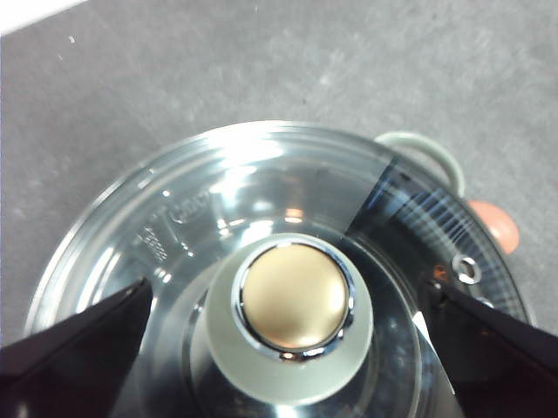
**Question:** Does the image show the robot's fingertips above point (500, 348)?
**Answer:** yes

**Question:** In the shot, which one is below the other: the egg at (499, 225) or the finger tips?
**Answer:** the finger tips

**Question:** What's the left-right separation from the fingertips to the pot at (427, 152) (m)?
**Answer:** 0.093 metres right

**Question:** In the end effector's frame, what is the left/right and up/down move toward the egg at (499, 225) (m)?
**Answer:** 0.180 metres right and 0.060 metres down

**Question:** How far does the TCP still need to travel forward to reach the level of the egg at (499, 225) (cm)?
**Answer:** 20.6 centimetres

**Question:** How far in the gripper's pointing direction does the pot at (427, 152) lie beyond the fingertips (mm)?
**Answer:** 155 millimetres

